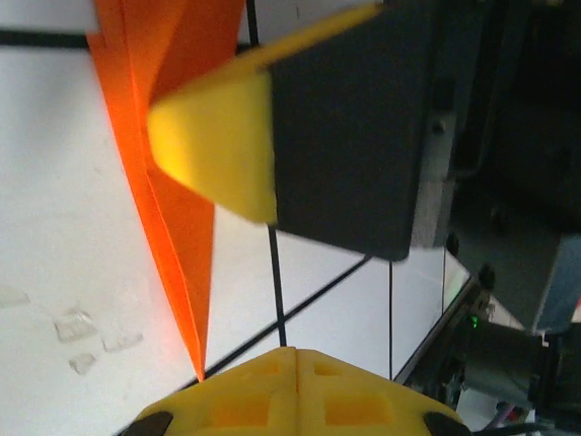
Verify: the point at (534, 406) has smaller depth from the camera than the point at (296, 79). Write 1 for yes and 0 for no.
0
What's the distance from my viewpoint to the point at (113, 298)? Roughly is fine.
Roughly 0.10 meters
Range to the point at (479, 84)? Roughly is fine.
Roughly 0.09 meters
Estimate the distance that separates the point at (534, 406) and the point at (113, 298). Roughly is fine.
Roughly 0.33 meters
